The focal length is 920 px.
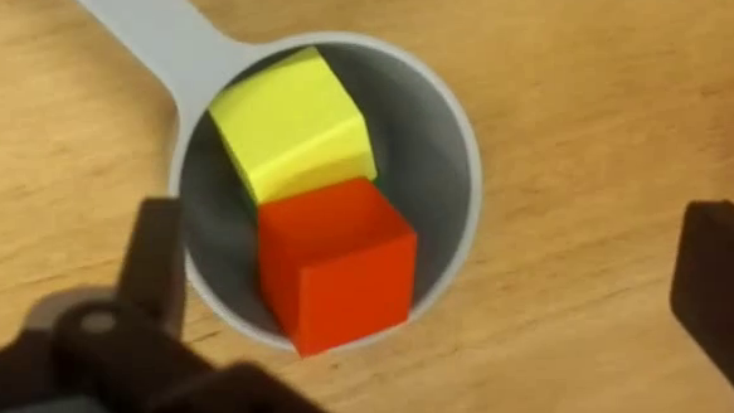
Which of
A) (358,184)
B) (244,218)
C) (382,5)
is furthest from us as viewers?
(382,5)

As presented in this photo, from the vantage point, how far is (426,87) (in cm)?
24.8

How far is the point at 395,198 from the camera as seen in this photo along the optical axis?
0.280m

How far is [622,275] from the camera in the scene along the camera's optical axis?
0.351 m

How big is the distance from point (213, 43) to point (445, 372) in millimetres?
163

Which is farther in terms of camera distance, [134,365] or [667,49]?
[667,49]

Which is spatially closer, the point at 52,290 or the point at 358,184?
the point at 358,184

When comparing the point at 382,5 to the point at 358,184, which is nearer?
the point at 358,184

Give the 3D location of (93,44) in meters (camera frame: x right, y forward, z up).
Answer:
(-0.083, 0.271, 0.049)

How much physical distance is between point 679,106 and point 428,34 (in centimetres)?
10.0

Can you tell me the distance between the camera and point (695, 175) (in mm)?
352

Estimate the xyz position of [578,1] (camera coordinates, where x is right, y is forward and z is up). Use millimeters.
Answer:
(71, 321, 70)

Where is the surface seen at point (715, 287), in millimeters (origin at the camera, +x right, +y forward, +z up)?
(55, 157, -12)

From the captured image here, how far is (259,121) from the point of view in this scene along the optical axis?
238 mm

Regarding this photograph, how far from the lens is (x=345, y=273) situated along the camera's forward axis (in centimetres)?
23.4

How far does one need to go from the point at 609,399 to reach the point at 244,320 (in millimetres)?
172

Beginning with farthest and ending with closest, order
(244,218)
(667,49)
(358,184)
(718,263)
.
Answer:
(667,49)
(244,218)
(358,184)
(718,263)

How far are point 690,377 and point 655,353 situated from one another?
1.9 cm

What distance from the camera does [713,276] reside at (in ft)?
0.517

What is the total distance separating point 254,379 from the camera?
0.320 ft

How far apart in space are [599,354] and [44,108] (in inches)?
8.54

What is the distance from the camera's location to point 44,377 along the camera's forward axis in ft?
0.363
